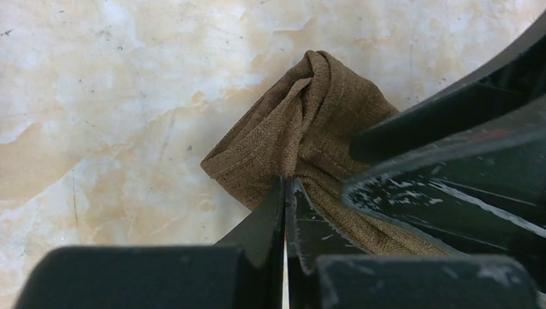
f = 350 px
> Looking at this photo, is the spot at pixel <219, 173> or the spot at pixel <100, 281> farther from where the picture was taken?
The spot at pixel <219, 173>.
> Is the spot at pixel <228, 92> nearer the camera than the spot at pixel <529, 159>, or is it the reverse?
The spot at pixel <529, 159>.
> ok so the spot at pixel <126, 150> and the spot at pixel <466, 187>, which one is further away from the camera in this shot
The spot at pixel <126, 150>.
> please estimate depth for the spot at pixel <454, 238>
About 129 mm.
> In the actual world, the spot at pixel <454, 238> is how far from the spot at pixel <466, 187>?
About 22 mm.
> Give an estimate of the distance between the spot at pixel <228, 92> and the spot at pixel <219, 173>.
About 46 mm.
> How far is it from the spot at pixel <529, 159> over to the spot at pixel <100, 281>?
About 122 mm.
